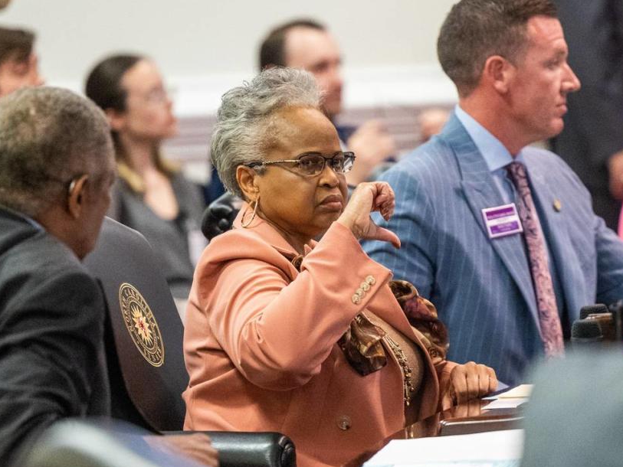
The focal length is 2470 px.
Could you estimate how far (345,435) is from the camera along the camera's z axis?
442 cm

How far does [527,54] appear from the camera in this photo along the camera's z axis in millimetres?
6706

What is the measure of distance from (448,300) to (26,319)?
2.60m

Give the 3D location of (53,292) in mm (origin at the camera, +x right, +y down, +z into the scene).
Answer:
(-380, 87, 3628)

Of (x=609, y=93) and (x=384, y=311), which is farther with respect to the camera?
(x=609, y=93)

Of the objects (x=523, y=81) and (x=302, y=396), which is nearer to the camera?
(x=302, y=396)

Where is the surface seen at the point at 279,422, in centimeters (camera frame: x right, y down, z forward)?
(-6, 34, 438)

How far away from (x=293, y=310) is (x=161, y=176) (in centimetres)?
611

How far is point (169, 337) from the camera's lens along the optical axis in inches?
200

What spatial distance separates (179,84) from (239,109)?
22.2 ft

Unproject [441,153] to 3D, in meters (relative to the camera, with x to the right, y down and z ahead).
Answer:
(0.34, -0.21, 6.41)

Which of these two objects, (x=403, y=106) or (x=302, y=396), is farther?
(x=403, y=106)

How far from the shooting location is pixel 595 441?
1.54m

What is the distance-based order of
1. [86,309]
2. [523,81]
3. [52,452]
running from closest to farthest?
1. [52,452]
2. [86,309]
3. [523,81]

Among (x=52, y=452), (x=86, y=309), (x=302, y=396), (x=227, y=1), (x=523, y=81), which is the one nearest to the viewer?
(x=52, y=452)

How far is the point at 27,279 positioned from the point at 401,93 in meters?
8.20

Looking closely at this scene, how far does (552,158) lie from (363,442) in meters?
2.67

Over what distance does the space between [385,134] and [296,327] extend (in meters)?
6.09

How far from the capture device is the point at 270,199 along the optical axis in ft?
15.6

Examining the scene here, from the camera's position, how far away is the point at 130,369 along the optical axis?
454 cm

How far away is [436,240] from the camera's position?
609 centimetres

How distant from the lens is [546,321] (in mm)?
6140

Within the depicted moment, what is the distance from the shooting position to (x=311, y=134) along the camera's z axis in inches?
187
